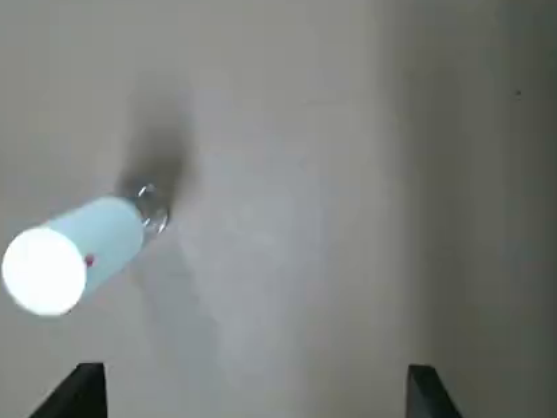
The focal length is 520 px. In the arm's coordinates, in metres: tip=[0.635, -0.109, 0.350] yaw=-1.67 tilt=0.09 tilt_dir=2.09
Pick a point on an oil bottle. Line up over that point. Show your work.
Oil bottle: at (67, 257)
Where the gripper would land: (313, 190)
Gap right in the image ≈ -0.160 m
Gap up in the image ≈ -0.020 m
Image right, in the arm's axes = (cos(yaw), sin(yaw)) = (cos(-1.67), sin(-1.67)) = (-0.099, -0.995)
Image up, in the arm's axes = (-sin(yaw), cos(yaw)) = (0.995, -0.099)
Move = gap right × image right + gap up × image up = -0.160 × (-0.099, -0.995) + (-0.020) × (0.995, -0.099) = (-0.004, 0.161) m
Goal = tip + move = (0.635, -0.109) + (-0.004, 0.161) = (0.631, 0.052) m
Distance to move = √((-0.004)² + 0.161²) = 0.161 m
Already lined up (within 0.02 m)? 0.161 ≥ 0.02, so no
